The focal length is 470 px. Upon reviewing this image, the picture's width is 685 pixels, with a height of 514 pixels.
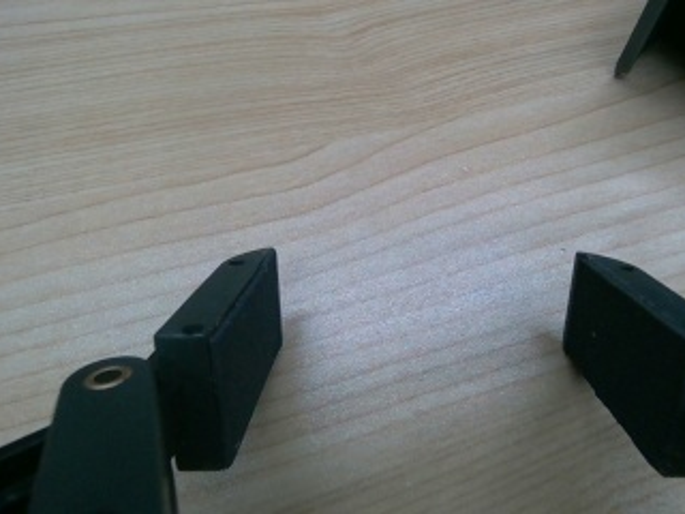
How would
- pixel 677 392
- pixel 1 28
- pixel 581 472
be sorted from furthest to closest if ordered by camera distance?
pixel 1 28 > pixel 581 472 > pixel 677 392

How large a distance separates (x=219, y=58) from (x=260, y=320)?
112 millimetres

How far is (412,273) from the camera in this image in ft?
0.388

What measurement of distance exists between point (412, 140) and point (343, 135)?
0.068 ft

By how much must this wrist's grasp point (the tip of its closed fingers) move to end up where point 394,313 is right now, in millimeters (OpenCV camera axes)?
(-6, 6, 1)

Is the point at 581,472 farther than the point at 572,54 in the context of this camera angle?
No

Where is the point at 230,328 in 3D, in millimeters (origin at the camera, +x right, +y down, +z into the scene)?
(-17, 11, 72)

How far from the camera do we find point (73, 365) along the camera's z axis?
11.3 centimetres

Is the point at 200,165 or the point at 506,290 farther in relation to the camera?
the point at 200,165

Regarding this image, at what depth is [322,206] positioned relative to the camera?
0.129 m

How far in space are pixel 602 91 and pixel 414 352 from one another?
0.355ft

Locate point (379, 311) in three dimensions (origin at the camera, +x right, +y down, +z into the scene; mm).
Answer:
(9, 13, 114)

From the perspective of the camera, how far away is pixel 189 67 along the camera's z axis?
15.9cm

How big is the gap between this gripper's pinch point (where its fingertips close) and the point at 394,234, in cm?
1.8

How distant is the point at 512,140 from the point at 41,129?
14.3cm

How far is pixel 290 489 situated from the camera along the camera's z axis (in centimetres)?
9.7

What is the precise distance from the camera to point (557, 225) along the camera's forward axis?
0.122 m

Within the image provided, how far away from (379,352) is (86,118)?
0.116 m

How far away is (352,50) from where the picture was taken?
0.159 meters

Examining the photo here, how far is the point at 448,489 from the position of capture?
0.094m

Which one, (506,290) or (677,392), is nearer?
(677,392)

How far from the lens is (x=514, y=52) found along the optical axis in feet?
0.508

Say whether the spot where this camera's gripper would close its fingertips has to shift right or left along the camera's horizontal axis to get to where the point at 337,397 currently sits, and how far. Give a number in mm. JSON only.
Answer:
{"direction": "left", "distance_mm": 20}

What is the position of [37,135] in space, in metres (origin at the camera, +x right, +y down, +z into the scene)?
(-0.092, -0.037, 0.147)

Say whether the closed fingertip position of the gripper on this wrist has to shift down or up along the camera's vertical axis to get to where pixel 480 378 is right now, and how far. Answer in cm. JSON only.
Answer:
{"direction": "down", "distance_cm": 2.0}

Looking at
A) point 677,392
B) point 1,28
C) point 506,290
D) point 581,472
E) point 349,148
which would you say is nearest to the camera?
point 677,392
